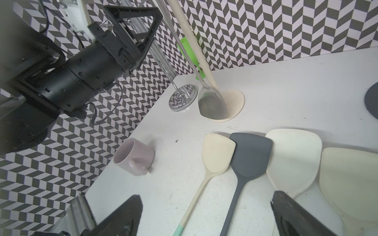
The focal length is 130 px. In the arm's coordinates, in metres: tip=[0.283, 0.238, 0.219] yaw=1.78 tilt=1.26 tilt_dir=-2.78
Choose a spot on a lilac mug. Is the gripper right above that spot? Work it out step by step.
Lilac mug: at (133, 156)
Where the gripper would land: (249, 233)
Offset right in the image ≈ -0.289 m
Offset up in the image ≈ 0.179 m
Image right, in the arm's axes = (cos(yaw), sin(yaw)) = (cos(1.78), sin(1.78)) = (-0.208, 0.978)
Image up, in the arm's axes = (-sin(yaw), cos(yaw)) = (-0.978, -0.208)
Move = offset right · image right + offset up · image up = -0.289 · (-0.208, 0.978) + 0.179 · (-0.978, -0.208) = (-0.115, -0.320) m
New position = tip + move = (0.283, 0.238) + (-0.115, -0.320) = (0.168, -0.082) m
Length of the move = √((-0.115)² + (-0.320)²) = 0.340 m
Lined up (within 0.02 m)? 0.340 ≥ 0.02, so no
